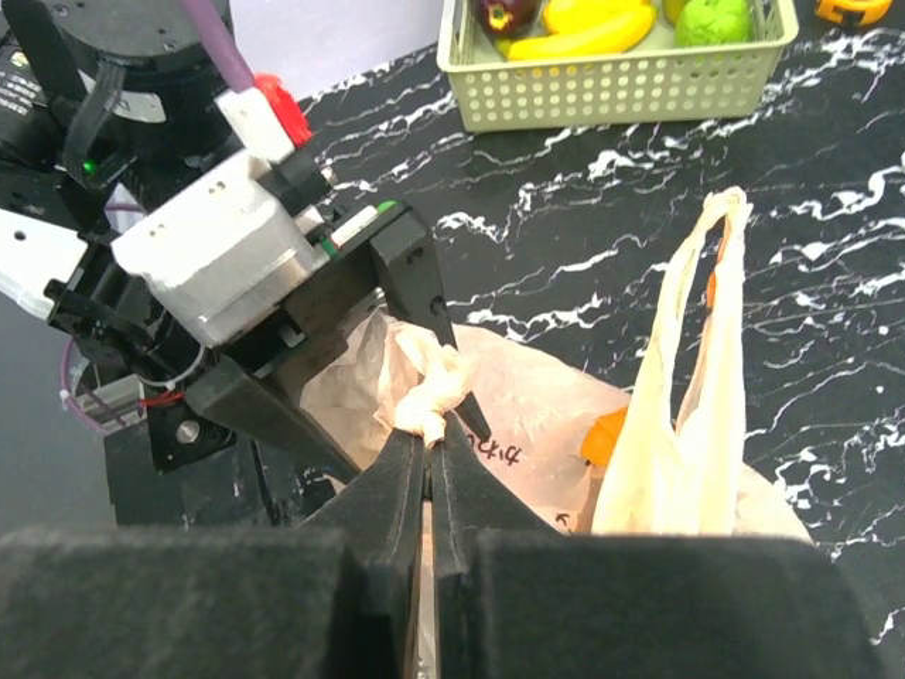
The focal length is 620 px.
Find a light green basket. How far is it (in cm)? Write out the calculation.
Location: (658, 84)
Opposite edges: (439, 65), (775, 65)
Span in pixels = 775 − 439 = 336 px
Real span ≈ 28.3 cm
Depth = focal length × real span / span in pixels = 620 × 28.3 / 336 = 52.2 cm
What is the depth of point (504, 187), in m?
0.573
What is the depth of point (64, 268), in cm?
40.0
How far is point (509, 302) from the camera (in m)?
0.515
